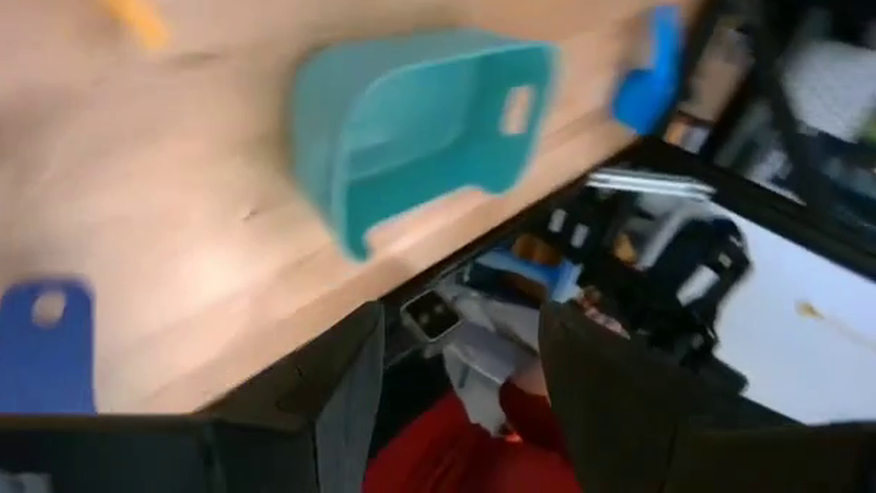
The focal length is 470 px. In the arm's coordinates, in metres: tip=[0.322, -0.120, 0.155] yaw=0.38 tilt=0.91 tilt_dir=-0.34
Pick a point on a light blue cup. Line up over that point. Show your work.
Light blue cup: at (409, 131)
Going straight down, the gripper lands at: (151, 51)
Offset right in the picture ≈ 0.127 m
Offset up in the picture ≈ -0.105 m
Picture right, in the arm's axes = (cos(yaw), sin(yaw)) = (cos(0.38), sin(0.38)) = (0.929, 0.371)
Picture up, in the arm's axes = (-sin(yaw), cos(yaw)) = (-0.371, 0.929)
Move = offset right × picture right + offset up × picture up = 0.127 × (0.929, 0.371) + (-0.105) × (-0.371, 0.929) = (0.157, -0.050) m
Goal = tip + move = (0.322, -0.120) + (0.157, -0.050) = (0.479, -0.170) m
Distance to move = √(0.157² + (-0.050)²) = 0.165 m
Already lined up (within 0.02 m)? 0.165 ≥ 0.02, so no
